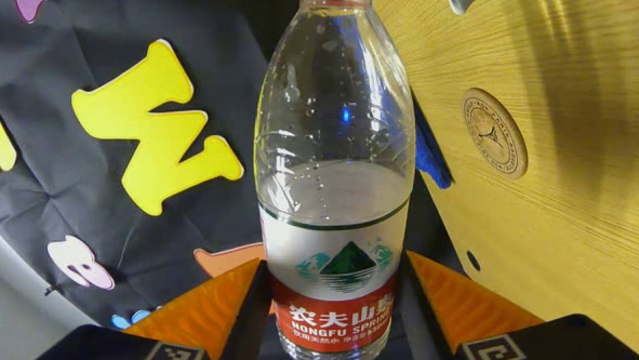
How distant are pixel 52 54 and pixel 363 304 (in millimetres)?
832

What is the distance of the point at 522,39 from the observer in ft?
0.573

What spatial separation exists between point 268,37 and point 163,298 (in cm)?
84.1

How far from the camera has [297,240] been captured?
0.113 meters

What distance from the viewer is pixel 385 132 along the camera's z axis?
104 mm

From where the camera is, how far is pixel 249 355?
100 millimetres

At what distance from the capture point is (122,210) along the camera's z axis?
2.447 feet

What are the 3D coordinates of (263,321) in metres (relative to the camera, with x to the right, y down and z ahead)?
(-0.022, 0.063, 0.123)

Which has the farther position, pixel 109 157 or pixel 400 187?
pixel 109 157

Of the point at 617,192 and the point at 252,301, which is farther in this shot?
the point at 617,192

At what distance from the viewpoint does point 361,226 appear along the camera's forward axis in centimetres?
10.9

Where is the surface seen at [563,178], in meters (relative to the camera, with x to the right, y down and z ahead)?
(0.187, 0.009, 0.220)

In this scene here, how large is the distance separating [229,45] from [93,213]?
0.597 metres

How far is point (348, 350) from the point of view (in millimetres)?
135

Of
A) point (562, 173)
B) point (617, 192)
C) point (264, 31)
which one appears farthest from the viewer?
point (264, 31)

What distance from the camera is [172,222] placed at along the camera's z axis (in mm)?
760

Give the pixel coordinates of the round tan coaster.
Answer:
(495, 132)
